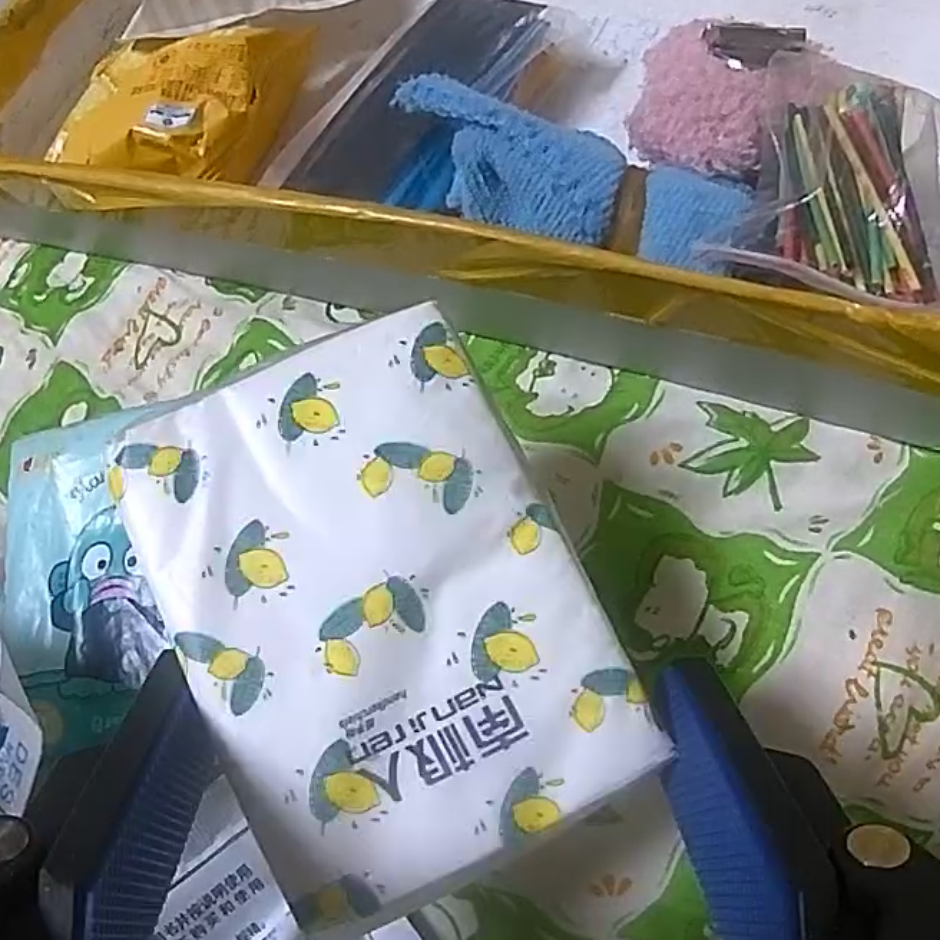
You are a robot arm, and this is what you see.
By my estimate, the yellow packet is 21.5 centimeters from the camera.
To grasp the white printed sachet at 414,687, the gripper must open about 5.2 centimeters.
The camera depth at the white printed sachet at 414,687 is 10.5 centimeters.
